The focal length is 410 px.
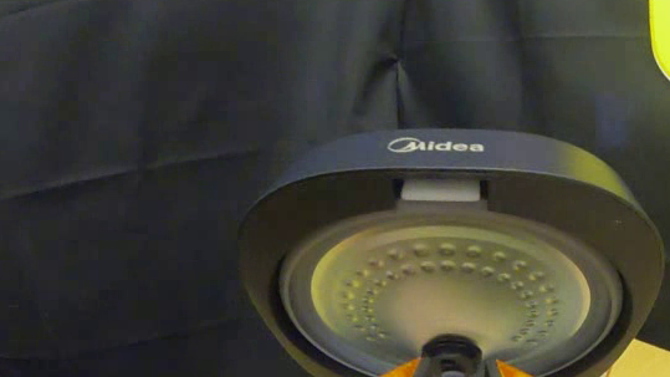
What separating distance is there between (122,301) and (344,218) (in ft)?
3.02

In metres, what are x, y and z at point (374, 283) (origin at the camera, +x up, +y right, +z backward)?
(-0.050, 0.017, -0.182)

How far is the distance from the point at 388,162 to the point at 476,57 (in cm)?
81.5

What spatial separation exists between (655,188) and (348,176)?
0.58m

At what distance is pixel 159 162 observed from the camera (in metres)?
0.84

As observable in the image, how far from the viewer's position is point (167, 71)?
0.81 metres

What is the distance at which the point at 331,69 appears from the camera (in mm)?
949

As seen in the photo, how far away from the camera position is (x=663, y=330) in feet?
1.48

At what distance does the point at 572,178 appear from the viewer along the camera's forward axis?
0.12 m

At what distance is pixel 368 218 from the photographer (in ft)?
0.51

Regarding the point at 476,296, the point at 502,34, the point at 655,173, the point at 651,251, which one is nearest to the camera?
the point at 651,251

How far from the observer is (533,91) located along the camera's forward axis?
720mm

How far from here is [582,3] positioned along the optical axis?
1.947 ft

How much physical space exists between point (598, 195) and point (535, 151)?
0.03 m

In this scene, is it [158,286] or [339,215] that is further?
[158,286]

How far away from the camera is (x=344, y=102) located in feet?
3.22

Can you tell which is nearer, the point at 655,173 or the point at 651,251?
the point at 651,251

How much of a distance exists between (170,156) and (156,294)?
36.1cm

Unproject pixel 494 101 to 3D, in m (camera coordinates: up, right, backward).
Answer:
(0.220, 0.338, -0.808)

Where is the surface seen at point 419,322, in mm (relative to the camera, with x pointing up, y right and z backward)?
(-77, 40, -190)

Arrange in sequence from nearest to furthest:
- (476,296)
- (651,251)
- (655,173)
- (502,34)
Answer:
(651,251) < (476,296) < (655,173) < (502,34)

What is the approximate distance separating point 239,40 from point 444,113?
0.53m

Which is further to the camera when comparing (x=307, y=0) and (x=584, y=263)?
(x=307, y=0)
